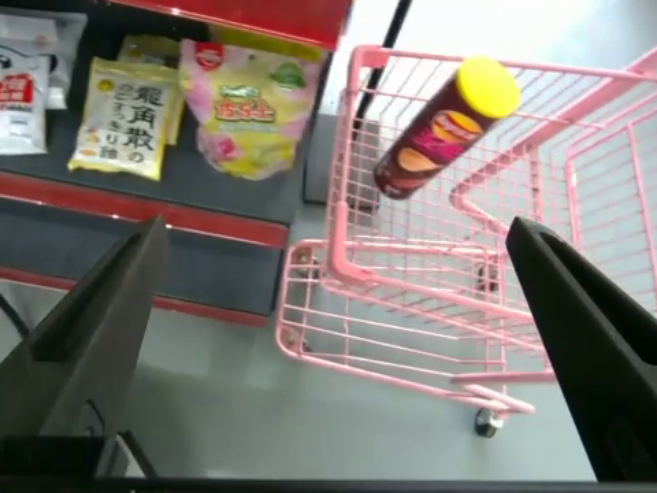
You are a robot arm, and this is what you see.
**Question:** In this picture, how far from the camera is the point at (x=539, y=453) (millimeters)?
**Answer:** ~1184 mm.

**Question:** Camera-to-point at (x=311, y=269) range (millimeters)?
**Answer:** ~1054 mm.

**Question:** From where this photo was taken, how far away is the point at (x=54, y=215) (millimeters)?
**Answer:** ~985 mm.

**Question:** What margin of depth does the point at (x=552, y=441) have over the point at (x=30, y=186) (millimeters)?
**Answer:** ~572 mm.

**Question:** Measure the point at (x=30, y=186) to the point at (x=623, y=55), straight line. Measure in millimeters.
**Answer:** ~2094 mm.

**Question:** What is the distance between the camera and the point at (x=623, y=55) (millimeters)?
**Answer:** ~1822 mm.

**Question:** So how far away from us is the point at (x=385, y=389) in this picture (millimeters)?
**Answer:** ~1140 mm.

